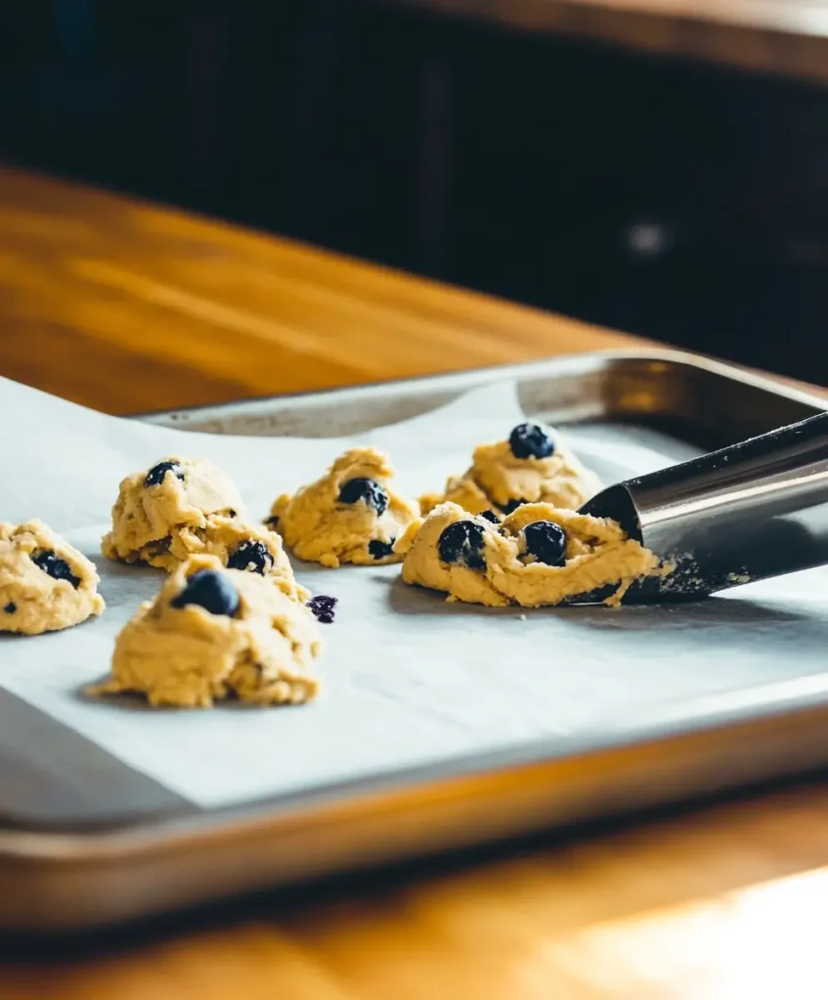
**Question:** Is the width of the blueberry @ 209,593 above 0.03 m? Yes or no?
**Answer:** no

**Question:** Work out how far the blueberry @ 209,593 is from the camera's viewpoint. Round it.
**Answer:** I'd say 0.62 m.

